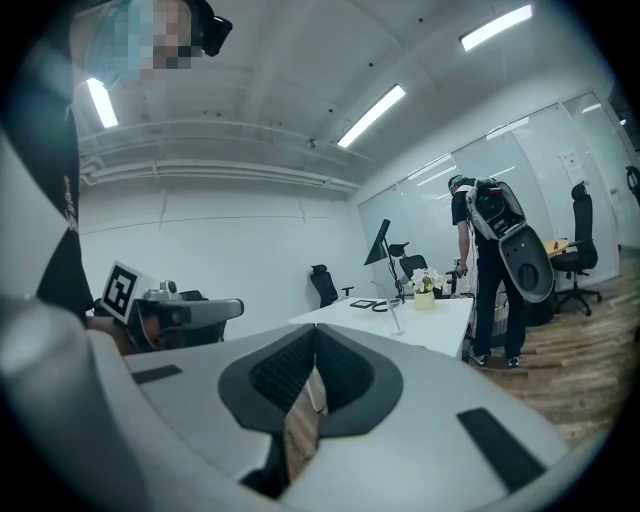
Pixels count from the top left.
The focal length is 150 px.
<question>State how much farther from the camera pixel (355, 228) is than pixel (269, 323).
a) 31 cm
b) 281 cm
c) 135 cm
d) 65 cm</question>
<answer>c) 135 cm</answer>
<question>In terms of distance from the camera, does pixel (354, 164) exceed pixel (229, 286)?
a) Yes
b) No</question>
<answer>a) Yes</answer>
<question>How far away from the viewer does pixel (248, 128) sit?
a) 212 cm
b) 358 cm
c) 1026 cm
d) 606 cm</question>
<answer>a) 212 cm</answer>
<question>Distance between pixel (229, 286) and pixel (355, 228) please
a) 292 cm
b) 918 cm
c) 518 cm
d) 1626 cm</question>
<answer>a) 292 cm</answer>
